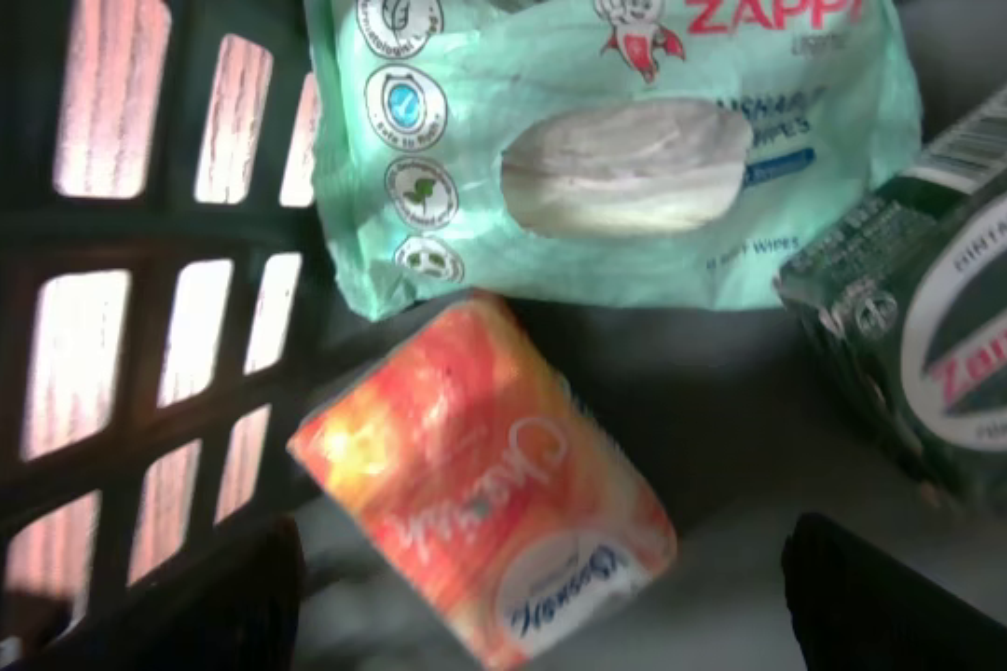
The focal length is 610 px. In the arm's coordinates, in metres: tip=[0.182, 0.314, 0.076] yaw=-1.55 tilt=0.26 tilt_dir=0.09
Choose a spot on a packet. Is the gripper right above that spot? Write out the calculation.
Packet: pixel (498, 500)
Where the gripper would land: (536, 468)
Error right in the image ≈ -0.008 m
Error up in the image ≈ -0.007 m
Image right, in the arm's axes = (cos(yaw), sin(yaw)) = (cos(-1.55), sin(-1.55)) = (0.021, -1.000)
Image up, in the arm's axes = (-sin(yaw), cos(yaw)) = (1.000, 0.021)
Move = error right × image right + error up × image up = -0.008 × (0.021, -1.000) + (-0.007) × (1.000, 0.021) = (-0.007, 0.008) m
Target = tip + move = (0.182, 0.314) + (-0.007, 0.008) = (0.175, 0.322) m
Length of the move = √((-0.007)² + 0.008²) = 0.011 m
Lined up (within 0.02 m)? 0.011 < 0.02, so yes
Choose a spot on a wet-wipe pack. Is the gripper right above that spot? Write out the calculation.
Wet-wipe pack: pixel (717, 112)
Where the gripper would land: (536, 468)
Error right in the image ≈ 0.030 m
Error up in the image ≈ 0.069 m
Image right, in the arm's axes = (cos(yaw), sin(yaw)) = (cos(-1.55), sin(-1.55)) = (0.021, -1.000)
Image up, in the arm's axes = (-sin(yaw), cos(yaw)) = (1.000, 0.021)
Move = error right × image right + error up × image up = 0.030 × (0.021, -1.000) + 0.069 × (1.000, 0.021) = (0.070, -0.029) m
Target = tip + move = (0.182, 0.314) + (0.070, -0.029) = (0.252, 0.285) m
Length of the move = √(0.070² + (-0.029)²) = 0.076 m
Lined up (within 0.02 m)? 0.076 ≥ 0.02, so no
